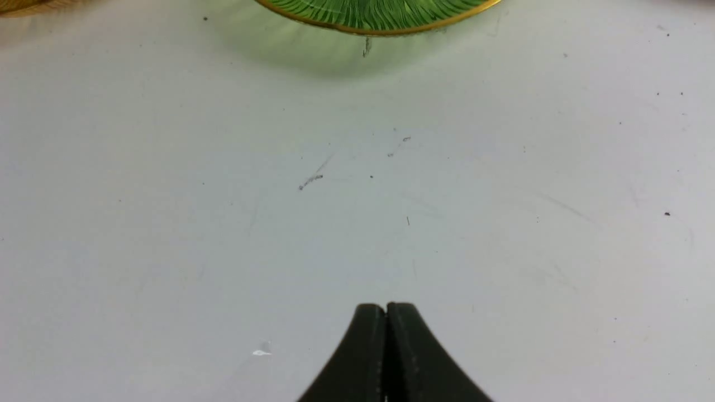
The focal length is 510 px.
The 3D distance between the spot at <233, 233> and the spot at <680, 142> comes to 25.9 cm.
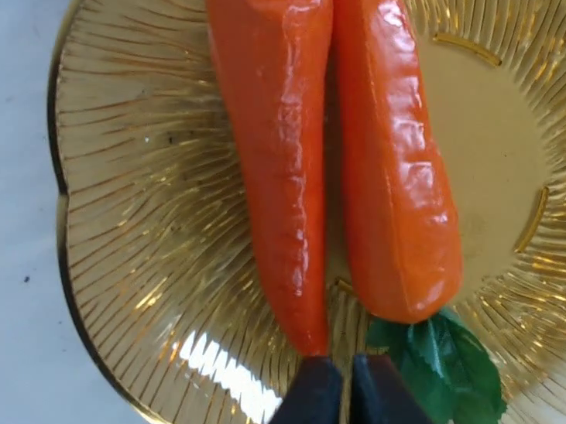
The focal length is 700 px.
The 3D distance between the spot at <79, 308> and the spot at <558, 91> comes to 18.3 cm.
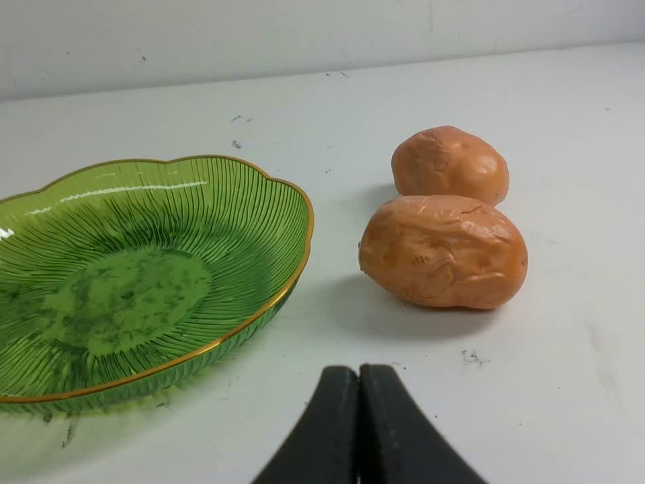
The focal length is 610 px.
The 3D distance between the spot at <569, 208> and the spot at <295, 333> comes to 22.7 cm.
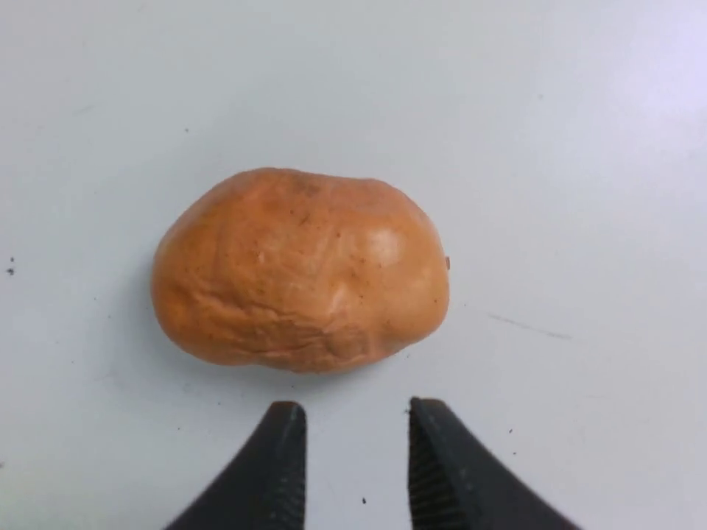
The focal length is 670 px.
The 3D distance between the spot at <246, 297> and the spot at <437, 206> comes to 8.3 cm.
